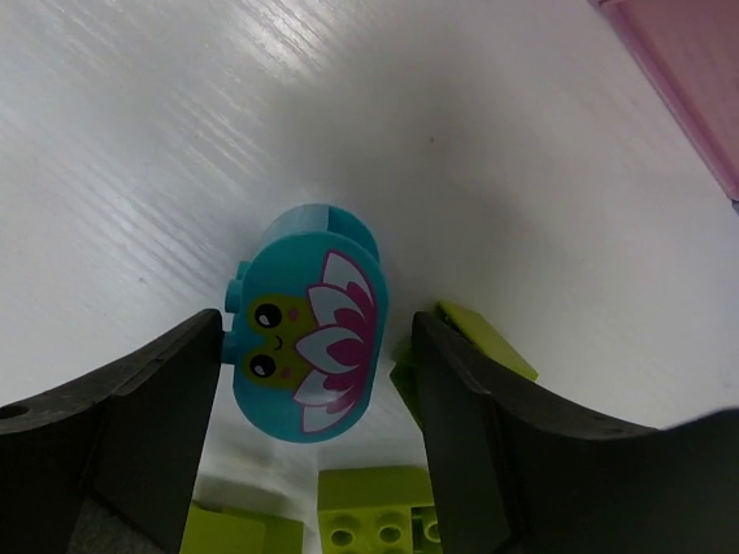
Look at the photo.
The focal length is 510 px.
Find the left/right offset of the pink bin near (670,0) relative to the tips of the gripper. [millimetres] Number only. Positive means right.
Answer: +92
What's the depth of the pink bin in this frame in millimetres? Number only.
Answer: 130
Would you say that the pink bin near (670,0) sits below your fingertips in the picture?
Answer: no
